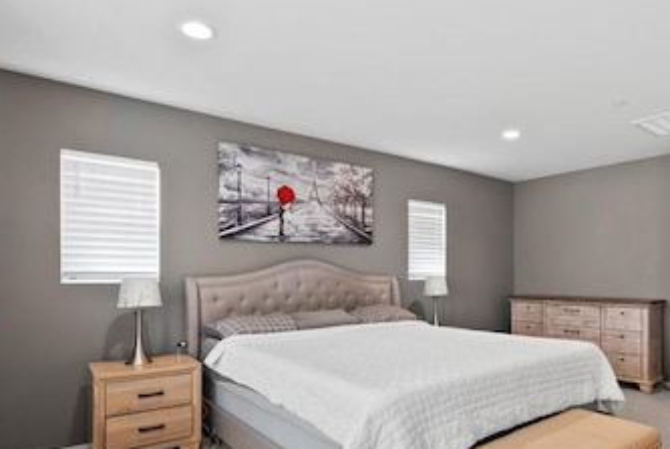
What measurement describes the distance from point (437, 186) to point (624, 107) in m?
2.43

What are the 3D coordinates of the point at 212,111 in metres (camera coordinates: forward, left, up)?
(4.31, 0.97, 0.90)

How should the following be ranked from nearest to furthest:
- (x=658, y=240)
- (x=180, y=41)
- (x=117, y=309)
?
(x=180, y=41) < (x=117, y=309) < (x=658, y=240)

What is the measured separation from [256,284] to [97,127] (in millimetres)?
1674

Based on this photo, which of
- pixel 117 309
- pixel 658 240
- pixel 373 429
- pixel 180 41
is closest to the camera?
pixel 373 429

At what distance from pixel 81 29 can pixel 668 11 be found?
3.20m

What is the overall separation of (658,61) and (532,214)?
3.70 metres

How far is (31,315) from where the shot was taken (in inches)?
140

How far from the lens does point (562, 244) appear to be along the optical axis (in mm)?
6044

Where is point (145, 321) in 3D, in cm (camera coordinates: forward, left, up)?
(391, 143, -79)

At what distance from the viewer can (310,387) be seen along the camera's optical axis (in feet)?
7.77

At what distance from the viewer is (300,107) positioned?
4.12 metres

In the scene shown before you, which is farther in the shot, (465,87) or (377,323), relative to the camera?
(377,323)

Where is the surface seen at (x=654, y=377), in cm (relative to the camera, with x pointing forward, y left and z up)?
(461, -352, -168)

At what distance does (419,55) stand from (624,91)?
5.50 feet

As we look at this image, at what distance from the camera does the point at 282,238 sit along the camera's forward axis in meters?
4.61

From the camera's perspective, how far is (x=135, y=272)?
12.9ft

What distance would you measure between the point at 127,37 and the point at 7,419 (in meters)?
2.59

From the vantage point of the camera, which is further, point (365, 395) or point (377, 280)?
point (377, 280)

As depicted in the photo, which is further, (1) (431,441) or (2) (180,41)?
(2) (180,41)

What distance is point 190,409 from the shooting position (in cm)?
340

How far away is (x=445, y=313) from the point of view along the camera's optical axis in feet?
19.0

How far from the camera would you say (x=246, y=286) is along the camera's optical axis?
168 inches
